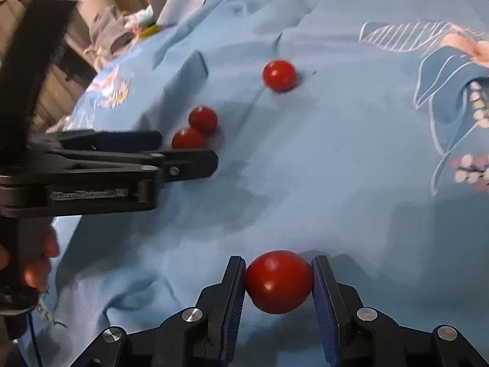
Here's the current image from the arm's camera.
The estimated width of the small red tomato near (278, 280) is 2.8cm.
